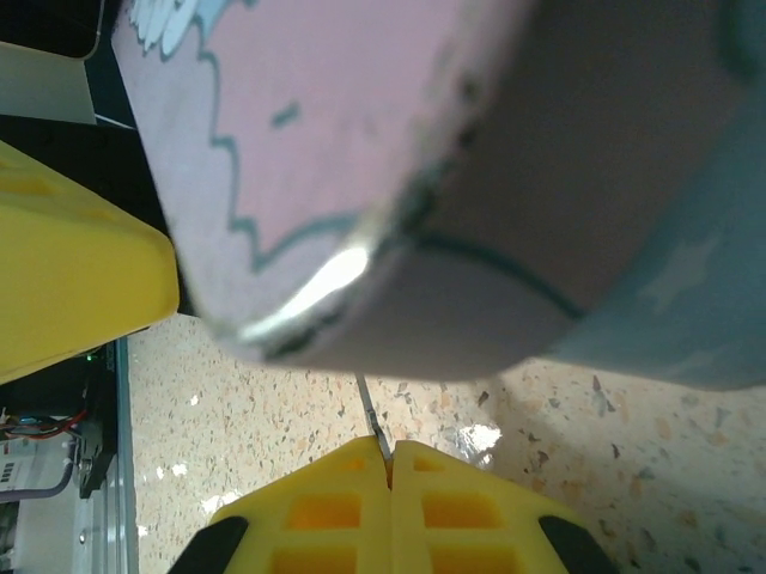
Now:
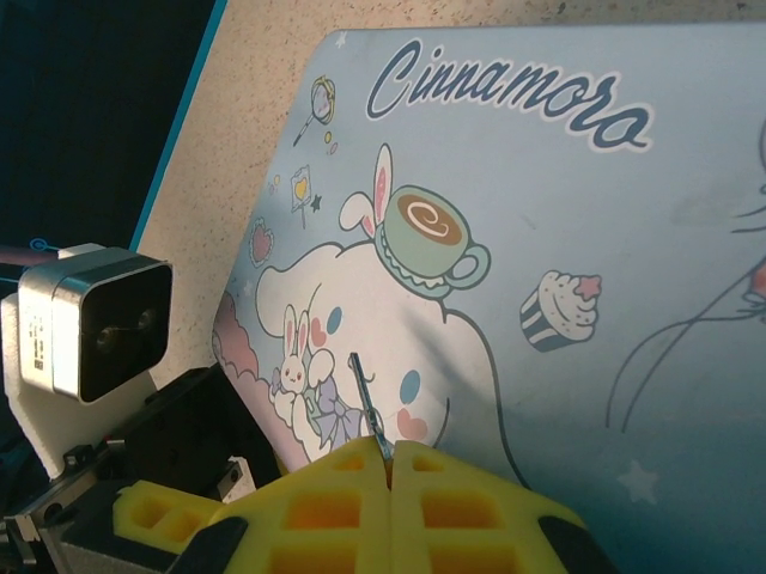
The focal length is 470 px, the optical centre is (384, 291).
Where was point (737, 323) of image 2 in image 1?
out of view
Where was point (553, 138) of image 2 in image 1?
out of view
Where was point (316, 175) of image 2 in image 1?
out of view
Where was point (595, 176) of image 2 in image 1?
out of view
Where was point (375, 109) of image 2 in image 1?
out of view
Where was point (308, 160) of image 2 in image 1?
out of view
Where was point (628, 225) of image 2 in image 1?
out of view
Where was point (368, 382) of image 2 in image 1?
moved
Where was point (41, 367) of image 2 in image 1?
out of view
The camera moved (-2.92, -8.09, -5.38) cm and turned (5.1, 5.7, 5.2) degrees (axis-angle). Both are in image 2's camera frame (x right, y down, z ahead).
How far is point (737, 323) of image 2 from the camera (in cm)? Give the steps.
Match in image 1: out of view, so can't triangulate
Depth ≈ 6.6 cm
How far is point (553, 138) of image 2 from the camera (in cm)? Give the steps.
Match in image 1: out of view, so can't triangulate
Depth ≈ 9.4 cm
